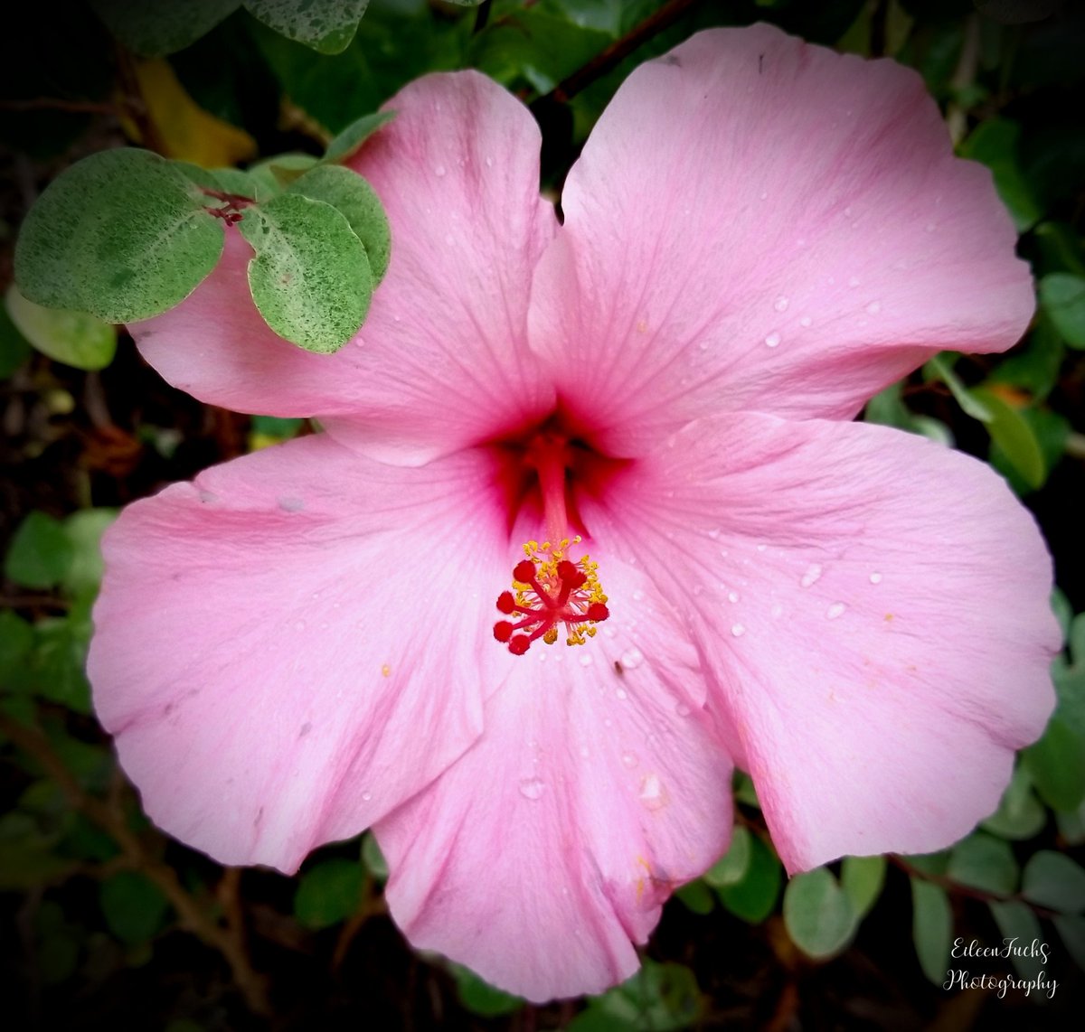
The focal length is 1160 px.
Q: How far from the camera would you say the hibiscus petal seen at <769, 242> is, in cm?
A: About 15.9 cm.
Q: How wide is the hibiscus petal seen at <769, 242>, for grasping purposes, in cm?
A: About 6.5 cm.
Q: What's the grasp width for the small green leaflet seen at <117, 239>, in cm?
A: About 2.2 cm.
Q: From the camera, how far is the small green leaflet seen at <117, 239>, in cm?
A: About 15.2 cm.
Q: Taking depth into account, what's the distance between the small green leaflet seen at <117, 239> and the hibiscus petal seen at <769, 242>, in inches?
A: About 3.4 in.
